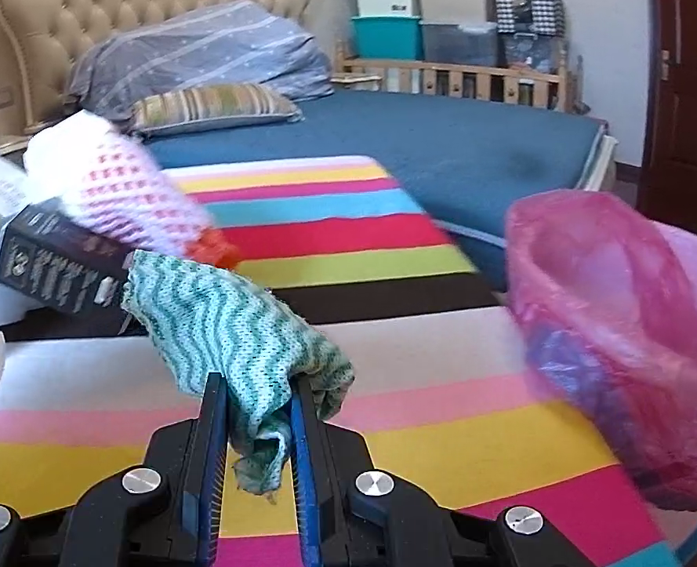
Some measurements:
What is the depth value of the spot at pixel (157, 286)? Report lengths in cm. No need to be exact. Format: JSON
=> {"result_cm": 13}
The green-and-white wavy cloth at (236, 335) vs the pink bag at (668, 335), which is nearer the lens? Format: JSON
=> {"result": "green-and-white wavy cloth"}
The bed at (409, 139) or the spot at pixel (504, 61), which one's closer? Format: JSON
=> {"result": "bed at (409, 139)"}
